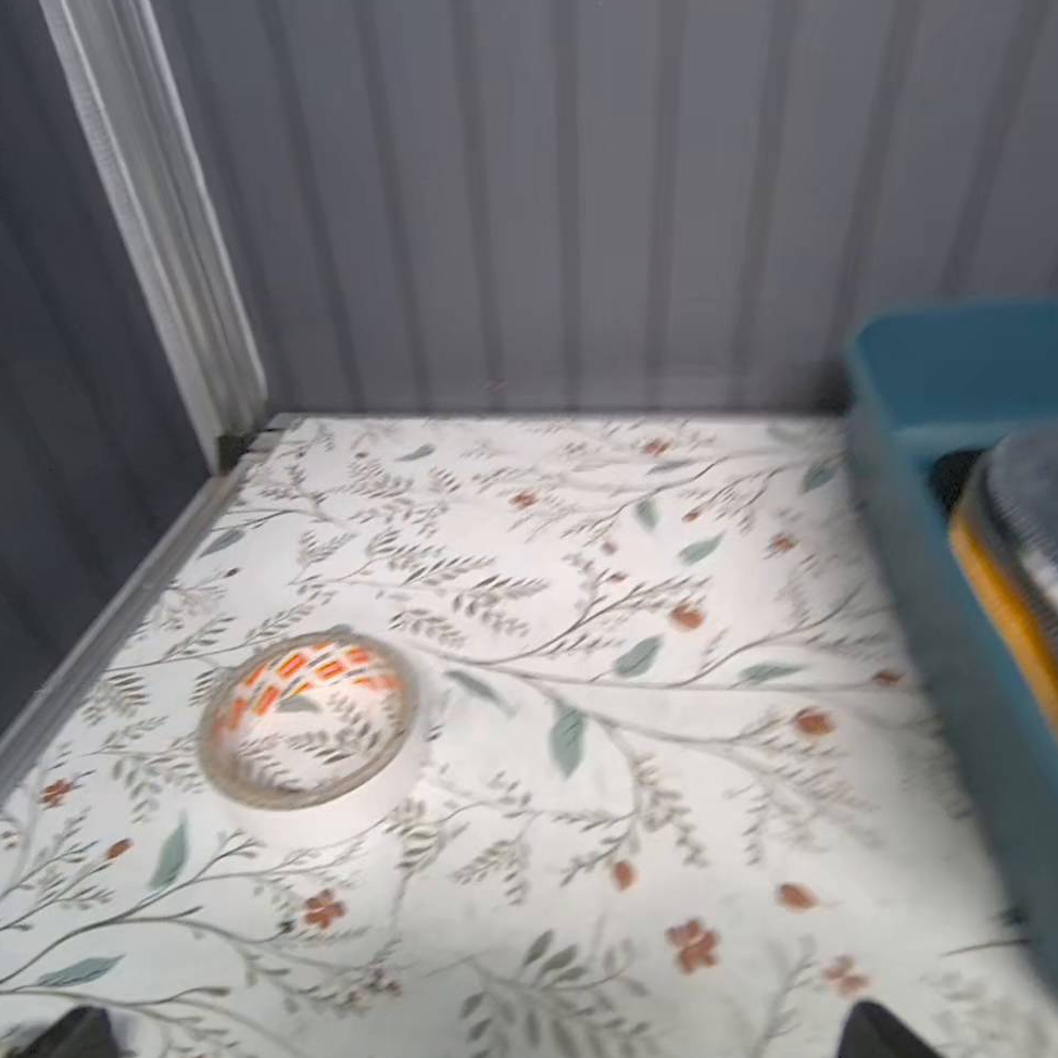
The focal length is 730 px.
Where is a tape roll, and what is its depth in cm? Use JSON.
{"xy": [316, 726], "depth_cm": 31.8}
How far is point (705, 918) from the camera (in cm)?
24.0
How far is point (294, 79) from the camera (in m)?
0.447
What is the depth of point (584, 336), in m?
0.501
